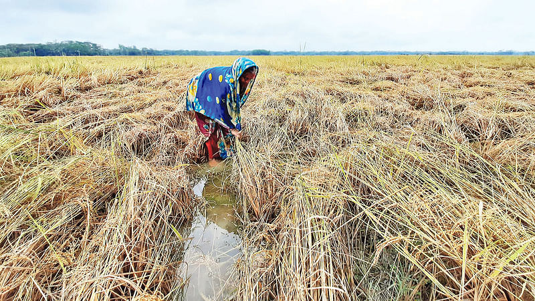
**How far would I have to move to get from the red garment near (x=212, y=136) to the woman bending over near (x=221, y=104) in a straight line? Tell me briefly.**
Around 0.36 m.

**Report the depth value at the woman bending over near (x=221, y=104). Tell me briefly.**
Roughly 2.75 m.

